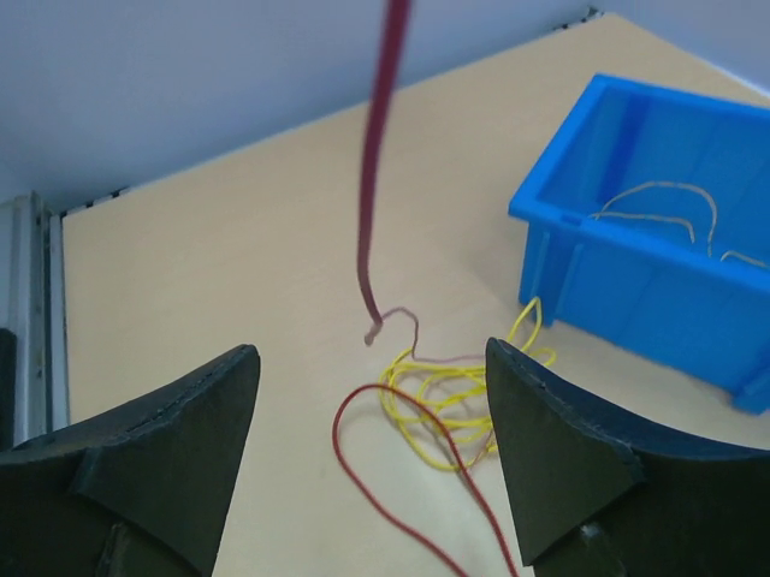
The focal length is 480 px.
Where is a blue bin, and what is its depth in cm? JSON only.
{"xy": [664, 277], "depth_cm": 26.0}
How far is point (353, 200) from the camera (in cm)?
45.9
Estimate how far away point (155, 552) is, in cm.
8.3
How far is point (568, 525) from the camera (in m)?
0.082
